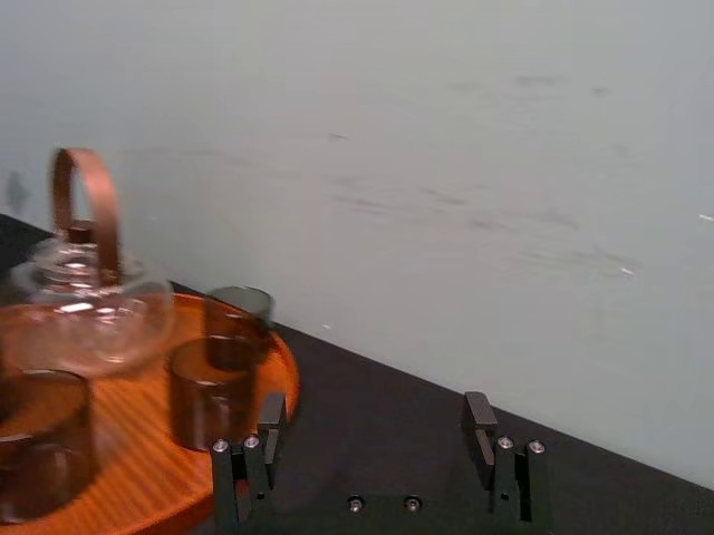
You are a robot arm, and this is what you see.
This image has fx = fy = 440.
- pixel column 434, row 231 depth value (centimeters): 41.6
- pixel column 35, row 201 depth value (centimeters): 73.8
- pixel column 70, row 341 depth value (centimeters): 35.0
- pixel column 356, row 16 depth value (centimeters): 40.4
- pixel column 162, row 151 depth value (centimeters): 57.0
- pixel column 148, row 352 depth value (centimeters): 39.0
